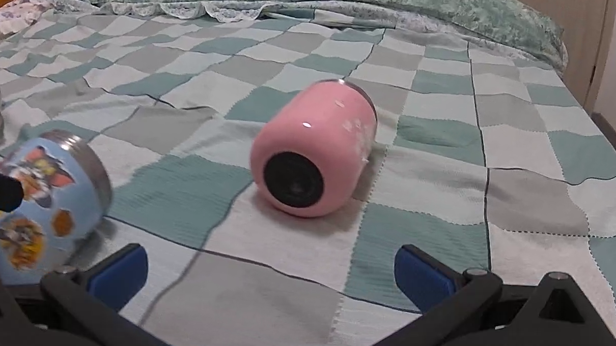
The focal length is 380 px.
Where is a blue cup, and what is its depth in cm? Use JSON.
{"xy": [66, 182], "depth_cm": 20.5}
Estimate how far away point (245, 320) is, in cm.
19.2
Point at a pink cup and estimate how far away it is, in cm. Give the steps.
Location: (309, 154)
Edges: (266, 124), (363, 168)
Size in the image = √((363 - 266)² + (168 - 124)²) = 107 px
Real size ≈ 7.5 cm
Depth = focal length · real size / size in the image = 380 · 7.5 / 107 = 26.6 cm
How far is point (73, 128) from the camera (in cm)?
40.0
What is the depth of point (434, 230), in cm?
25.8
